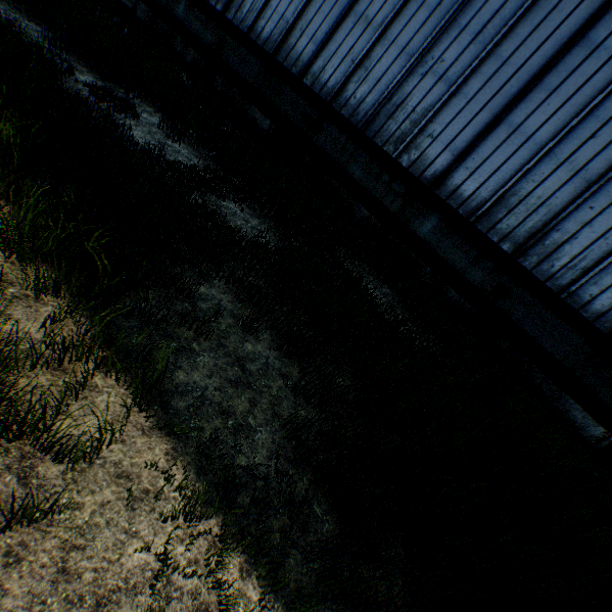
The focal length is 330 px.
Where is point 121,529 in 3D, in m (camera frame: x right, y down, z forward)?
(-1.22, 1.47, 2.09)

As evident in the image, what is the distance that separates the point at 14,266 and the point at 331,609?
13.0ft

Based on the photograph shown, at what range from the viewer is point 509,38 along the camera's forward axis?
8680mm

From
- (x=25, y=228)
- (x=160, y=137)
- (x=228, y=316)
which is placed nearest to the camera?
(x=25, y=228)

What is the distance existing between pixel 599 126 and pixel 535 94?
1.64m

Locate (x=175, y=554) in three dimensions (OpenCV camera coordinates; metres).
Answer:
(-0.89, 1.69, 2.16)

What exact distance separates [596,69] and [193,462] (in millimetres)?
11683

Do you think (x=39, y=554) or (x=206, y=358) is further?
(x=206, y=358)

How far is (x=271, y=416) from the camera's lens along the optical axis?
343 centimetres

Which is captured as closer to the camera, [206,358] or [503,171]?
[206,358]

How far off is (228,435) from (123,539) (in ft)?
3.57

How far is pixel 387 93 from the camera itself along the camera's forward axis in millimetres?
9756

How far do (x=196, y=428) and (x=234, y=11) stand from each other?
14761 mm

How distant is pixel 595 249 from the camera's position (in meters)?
8.09

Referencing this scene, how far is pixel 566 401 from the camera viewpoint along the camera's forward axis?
832 centimetres

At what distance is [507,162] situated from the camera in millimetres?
8745

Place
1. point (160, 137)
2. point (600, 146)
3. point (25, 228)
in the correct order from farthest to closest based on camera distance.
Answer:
point (600, 146), point (160, 137), point (25, 228)

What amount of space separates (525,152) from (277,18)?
30.0 ft

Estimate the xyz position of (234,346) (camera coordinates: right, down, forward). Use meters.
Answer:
(-0.86, 0.49, 3.84)

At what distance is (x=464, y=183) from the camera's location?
9.14m

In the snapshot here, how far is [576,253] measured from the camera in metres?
8.22

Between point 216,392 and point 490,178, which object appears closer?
point 216,392

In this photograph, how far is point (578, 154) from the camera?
818cm
